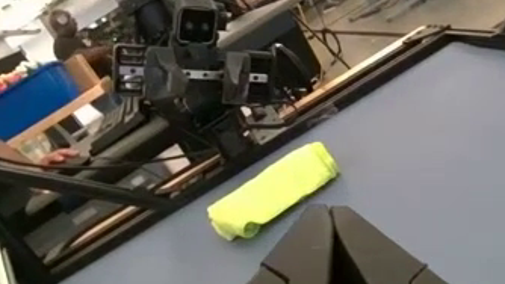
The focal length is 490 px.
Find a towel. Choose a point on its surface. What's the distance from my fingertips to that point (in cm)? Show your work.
Where the fingertips would meet: pixel (322, 228), depth ≈ 10.9 cm
Towel: pixel (274, 191), depth ≈ 55.3 cm
Forward = object depth − fingertip depth = 55.3 − 10.9 = 44.4 cm
Right of the fingertips ≈ -1.1 cm
Down from the fingertips ≈ 3.3 cm
Straight-line distance = √(forward² + right² + down²) = √(44.4² + (-1.1)² + 3.3²) = 44.5 cm
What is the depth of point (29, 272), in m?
0.77
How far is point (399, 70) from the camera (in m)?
0.79
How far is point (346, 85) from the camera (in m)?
0.84
